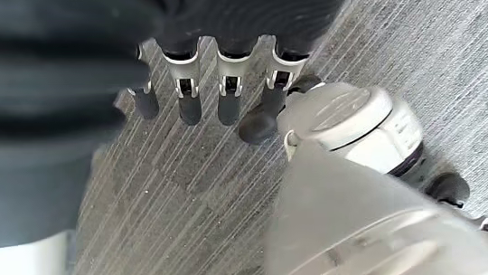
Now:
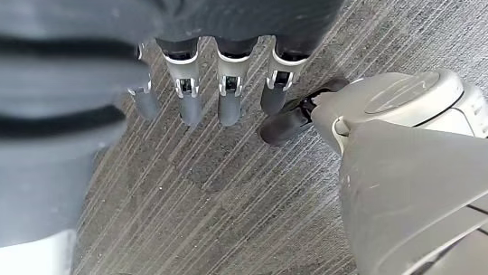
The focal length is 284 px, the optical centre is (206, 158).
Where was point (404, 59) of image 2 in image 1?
[371, 55]
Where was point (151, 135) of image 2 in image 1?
[133, 140]
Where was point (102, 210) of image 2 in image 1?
[91, 216]
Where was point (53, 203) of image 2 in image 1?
on the gripper
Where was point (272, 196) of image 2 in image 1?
[255, 193]
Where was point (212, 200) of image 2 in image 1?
[198, 200]
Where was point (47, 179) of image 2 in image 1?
on the gripper
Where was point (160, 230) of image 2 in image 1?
[149, 232]
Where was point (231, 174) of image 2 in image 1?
[214, 174]
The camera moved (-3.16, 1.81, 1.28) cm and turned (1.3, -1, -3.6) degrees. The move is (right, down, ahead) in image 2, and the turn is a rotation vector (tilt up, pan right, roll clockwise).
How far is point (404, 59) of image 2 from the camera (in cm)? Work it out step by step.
Same point in image 1: (371, 55)
Lens distortion: small
Without the rotation = (371, 55) rotated by (-1.3, 1, 3.6) degrees = (382, 72)
Parallax in x = 382 - 404 = -22 px
Pixels from centre = 382 - 206 = 176 px
Depth = (focal length * move right - pixels from centre * move ahead) / parallax = (284 * (-3.16) - 176 * 1.28) / (-22) = (-897.44 - 225.28) / (-22) = -1122.72 / (-22) = 51.0 cm
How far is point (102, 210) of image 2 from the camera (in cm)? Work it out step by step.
Same point in image 1: (91, 216)
Lens distortion: small
Without the rotation = (91, 216) rotated by (-1.3, 1, 3.6) degrees = (93, 215)
Parallax in x = 93 - 102 = -9 px, too small to triangulate
Estimated depth: about 82.7 cm
